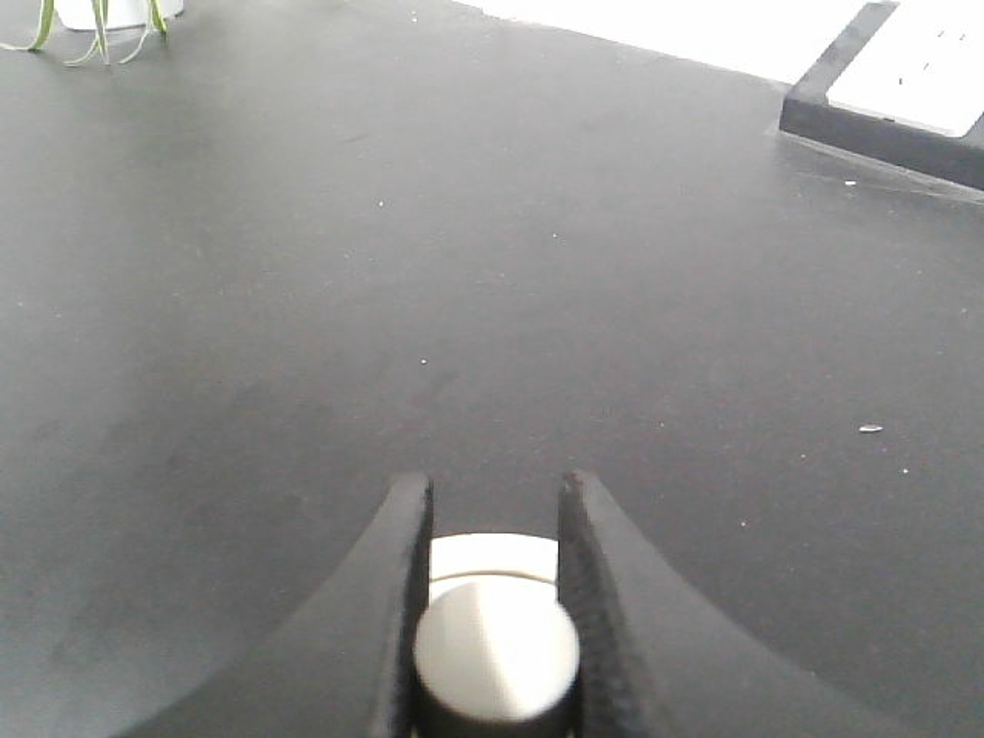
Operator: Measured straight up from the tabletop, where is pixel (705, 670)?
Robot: Approximately 13.6 centimeters
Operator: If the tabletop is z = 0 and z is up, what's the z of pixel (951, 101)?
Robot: Approximately 3.9 centimeters
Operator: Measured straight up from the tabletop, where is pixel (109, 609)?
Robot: Approximately 0.0 centimeters
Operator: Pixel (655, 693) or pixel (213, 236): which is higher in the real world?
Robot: Pixel (655, 693)
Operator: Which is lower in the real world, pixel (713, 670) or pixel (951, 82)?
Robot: Pixel (951, 82)
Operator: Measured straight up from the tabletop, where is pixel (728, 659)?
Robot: Approximately 13.5 centimeters
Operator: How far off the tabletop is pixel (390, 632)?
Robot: Approximately 13.3 centimeters
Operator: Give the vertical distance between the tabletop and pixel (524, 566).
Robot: Approximately 5.4 centimeters
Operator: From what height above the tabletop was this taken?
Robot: Approximately 20.0 centimeters
